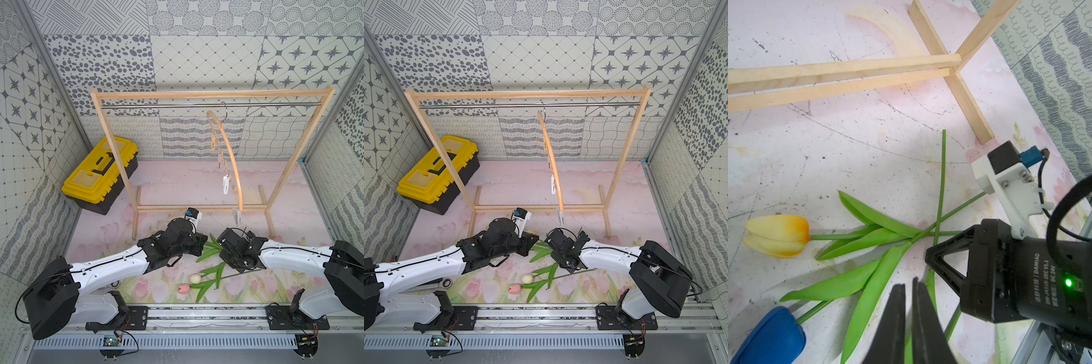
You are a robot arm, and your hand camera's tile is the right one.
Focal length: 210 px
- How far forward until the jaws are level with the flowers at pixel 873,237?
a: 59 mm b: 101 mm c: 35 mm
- b: 101 mm
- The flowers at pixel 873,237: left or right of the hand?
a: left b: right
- a: left
